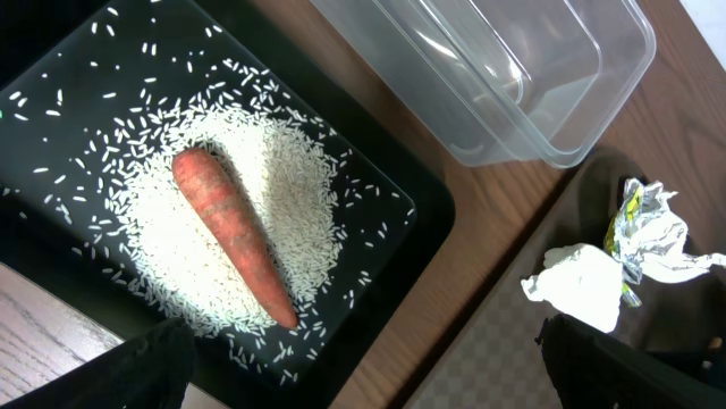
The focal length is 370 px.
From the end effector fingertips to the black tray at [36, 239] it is 21.9 cm.
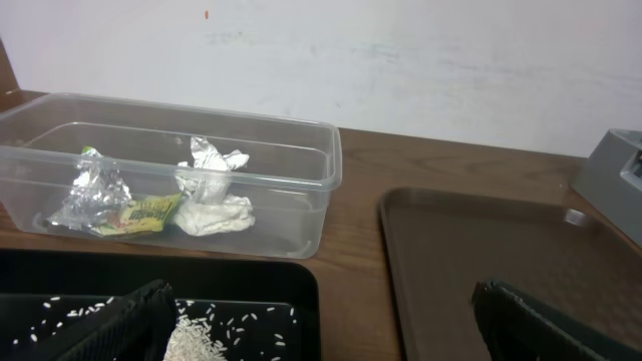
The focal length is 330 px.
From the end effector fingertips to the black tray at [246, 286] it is 19.3 cm.
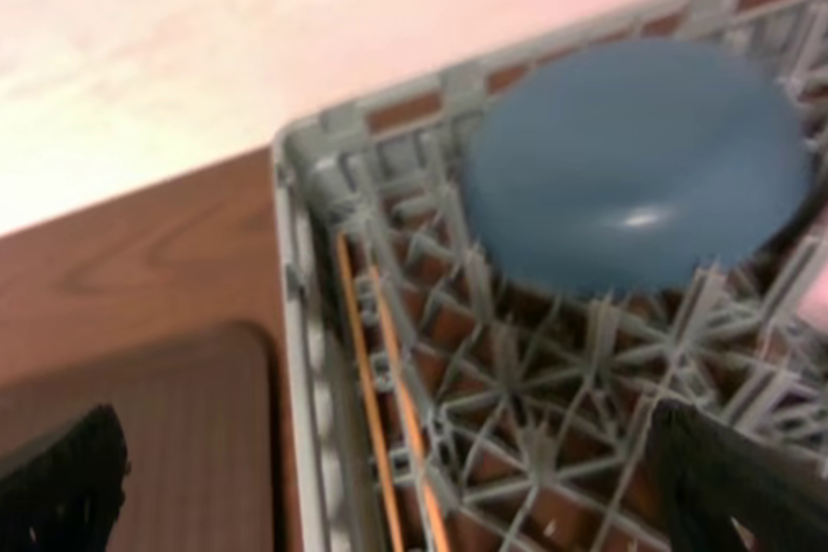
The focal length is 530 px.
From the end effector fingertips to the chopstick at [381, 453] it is 23.8 cm.
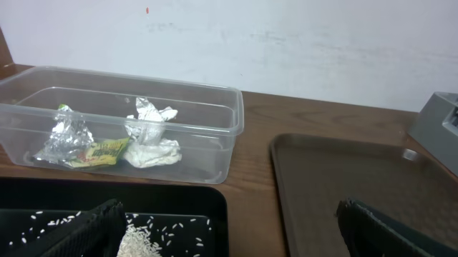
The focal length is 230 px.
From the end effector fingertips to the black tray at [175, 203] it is 19.4 cm.
